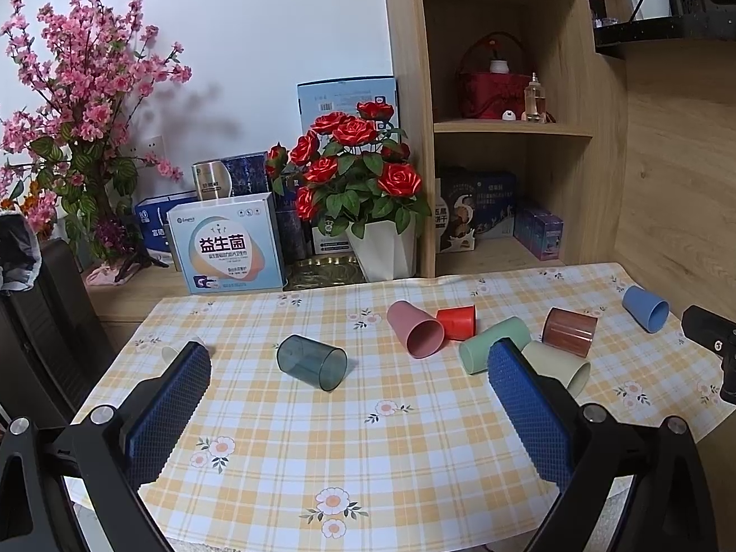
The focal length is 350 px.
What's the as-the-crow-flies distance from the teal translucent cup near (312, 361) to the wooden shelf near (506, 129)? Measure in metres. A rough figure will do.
0.58 m

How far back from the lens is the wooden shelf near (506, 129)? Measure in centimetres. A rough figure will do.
63 cm

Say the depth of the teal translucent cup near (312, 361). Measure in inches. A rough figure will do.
19 in

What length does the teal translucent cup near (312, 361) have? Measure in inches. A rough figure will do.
5 in

